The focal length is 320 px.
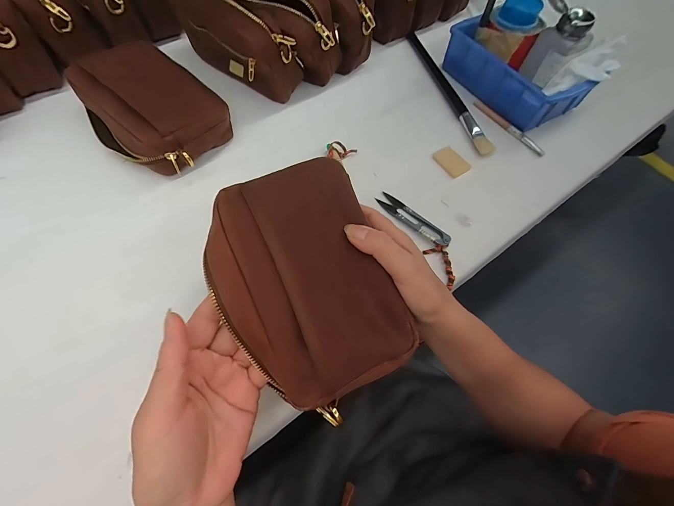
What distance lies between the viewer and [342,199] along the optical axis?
272mm

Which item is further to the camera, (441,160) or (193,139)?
(441,160)

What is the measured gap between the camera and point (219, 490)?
0.195m

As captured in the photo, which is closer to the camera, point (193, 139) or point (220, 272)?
point (220, 272)

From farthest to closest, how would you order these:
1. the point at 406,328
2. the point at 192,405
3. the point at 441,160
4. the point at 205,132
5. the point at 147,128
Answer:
the point at 441,160 > the point at 205,132 > the point at 147,128 > the point at 406,328 > the point at 192,405

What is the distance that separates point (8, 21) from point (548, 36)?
2.269 feet

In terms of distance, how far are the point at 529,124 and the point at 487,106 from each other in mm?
71

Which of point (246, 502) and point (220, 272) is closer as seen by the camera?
point (220, 272)

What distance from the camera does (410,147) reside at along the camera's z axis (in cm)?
42.9

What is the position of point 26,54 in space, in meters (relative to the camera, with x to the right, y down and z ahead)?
(-0.401, -0.257, 0.408)

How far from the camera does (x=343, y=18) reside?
438 mm

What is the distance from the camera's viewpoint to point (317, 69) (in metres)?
0.450

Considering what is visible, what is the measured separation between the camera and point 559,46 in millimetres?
437

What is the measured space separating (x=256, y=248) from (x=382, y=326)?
4.54 inches

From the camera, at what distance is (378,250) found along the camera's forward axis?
9.92 inches

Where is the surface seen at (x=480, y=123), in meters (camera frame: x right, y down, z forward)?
(0.206, -0.185, 0.451)

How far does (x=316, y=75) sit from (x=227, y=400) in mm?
439

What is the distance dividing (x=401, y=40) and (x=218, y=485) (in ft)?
2.174

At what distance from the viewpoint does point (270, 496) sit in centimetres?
43.4

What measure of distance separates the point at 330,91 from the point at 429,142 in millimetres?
181

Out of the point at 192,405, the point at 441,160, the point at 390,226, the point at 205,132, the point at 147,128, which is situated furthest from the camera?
the point at 441,160

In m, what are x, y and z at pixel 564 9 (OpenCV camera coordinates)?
(0.298, -0.318, 0.413)

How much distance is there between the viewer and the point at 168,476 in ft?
0.560
